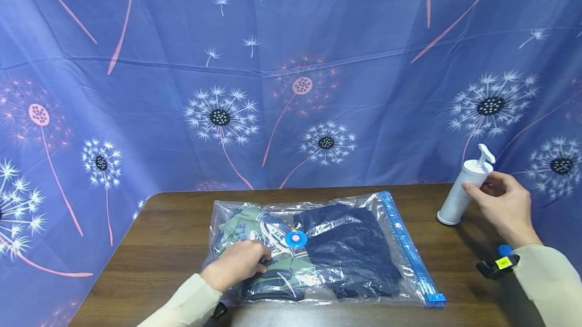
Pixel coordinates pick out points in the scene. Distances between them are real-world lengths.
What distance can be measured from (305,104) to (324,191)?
1.102ft

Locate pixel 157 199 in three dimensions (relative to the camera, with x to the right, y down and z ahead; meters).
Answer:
(-0.433, 0.129, 0.762)

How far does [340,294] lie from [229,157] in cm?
44.8

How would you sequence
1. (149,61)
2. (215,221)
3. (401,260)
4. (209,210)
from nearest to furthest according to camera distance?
(149,61) → (401,260) → (215,221) → (209,210)

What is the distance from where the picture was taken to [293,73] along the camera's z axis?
51.8 cm

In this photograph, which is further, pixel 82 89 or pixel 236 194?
pixel 236 194

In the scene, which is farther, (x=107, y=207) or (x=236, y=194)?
(x=236, y=194)

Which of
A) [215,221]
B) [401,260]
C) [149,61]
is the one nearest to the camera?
[149,61]

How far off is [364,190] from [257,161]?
0.350 metres

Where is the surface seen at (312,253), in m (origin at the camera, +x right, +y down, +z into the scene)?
(0.049, 0.226, 0.557)

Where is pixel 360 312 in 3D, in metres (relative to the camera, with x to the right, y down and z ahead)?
(0.132, 0.313, 0.474)

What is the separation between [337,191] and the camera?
788mm

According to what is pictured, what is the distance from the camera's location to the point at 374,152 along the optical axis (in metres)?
0.693

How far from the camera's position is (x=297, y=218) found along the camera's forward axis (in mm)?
647

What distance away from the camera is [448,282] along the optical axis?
1.731 feet

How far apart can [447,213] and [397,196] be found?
0.141 metres

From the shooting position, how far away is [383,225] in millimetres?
625

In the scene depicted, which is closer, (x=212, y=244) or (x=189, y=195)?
(x=212, y=244)

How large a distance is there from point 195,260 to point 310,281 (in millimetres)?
279

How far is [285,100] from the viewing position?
55.9 centimetres

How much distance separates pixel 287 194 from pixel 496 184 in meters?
0.489

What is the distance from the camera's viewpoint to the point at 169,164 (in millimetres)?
691

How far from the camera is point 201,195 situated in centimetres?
77.3
